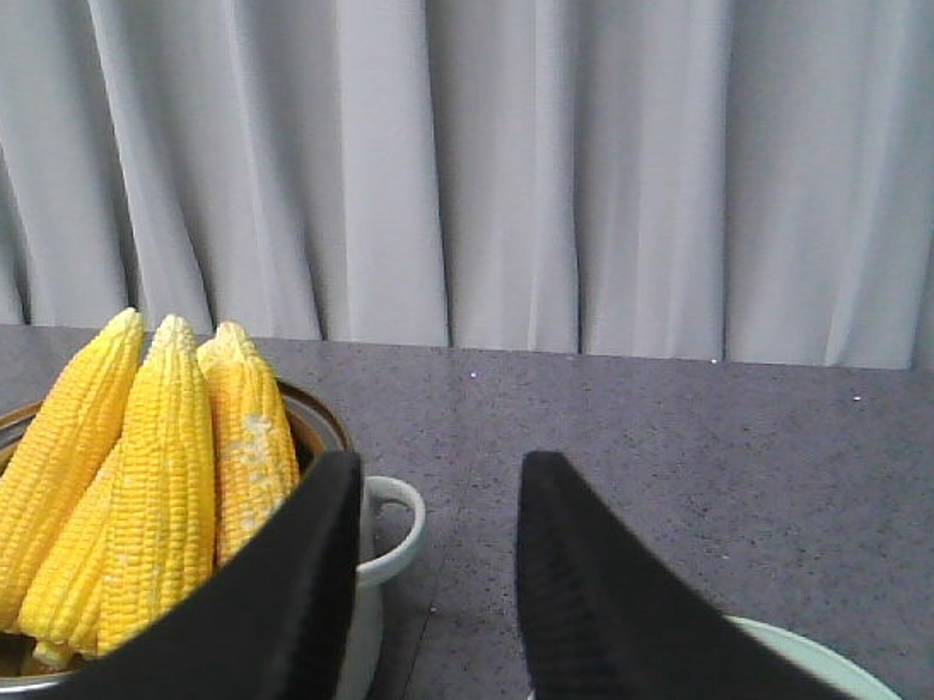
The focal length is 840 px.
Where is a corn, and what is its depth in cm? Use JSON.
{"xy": [74, 431], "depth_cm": 45.9}
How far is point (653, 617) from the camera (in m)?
0.077
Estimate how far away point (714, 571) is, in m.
0.531
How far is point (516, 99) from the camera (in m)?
0.715
